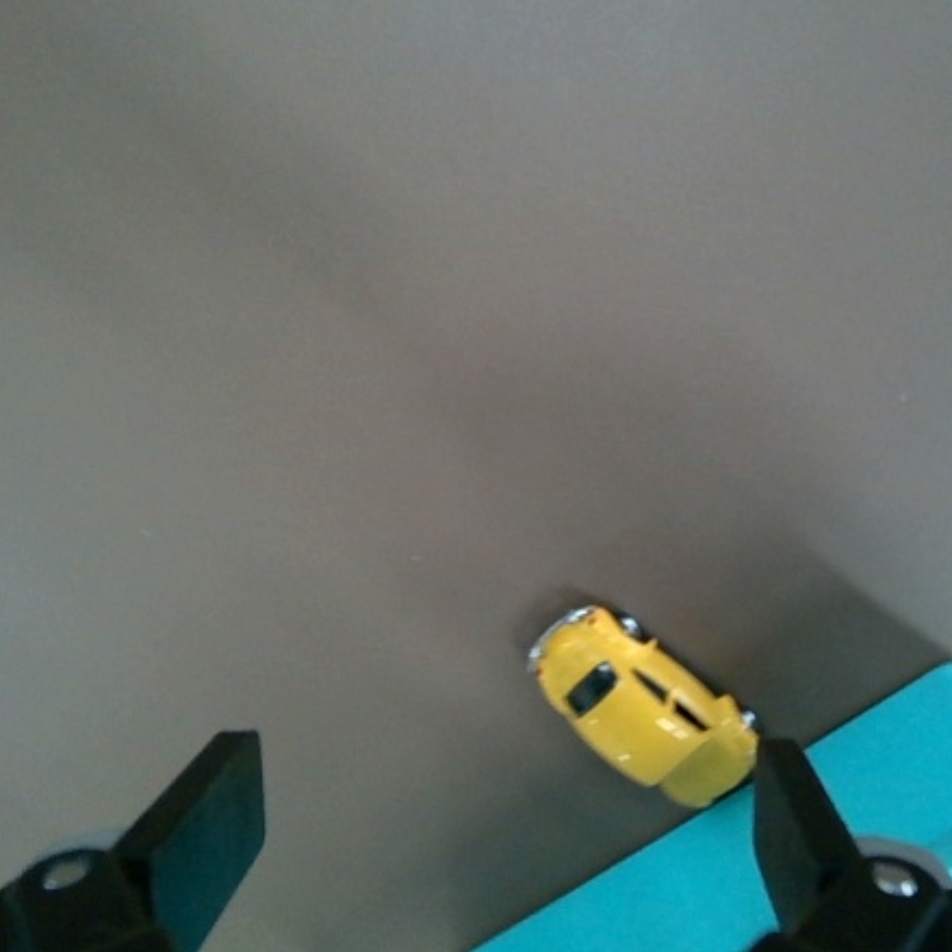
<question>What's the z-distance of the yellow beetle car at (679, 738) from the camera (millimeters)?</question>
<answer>approximately 328 millimeters</answer>
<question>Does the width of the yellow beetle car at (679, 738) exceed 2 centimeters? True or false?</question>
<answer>true</answer>
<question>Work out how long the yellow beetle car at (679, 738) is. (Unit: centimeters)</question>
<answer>approximately 10.6 centimeters</answer>
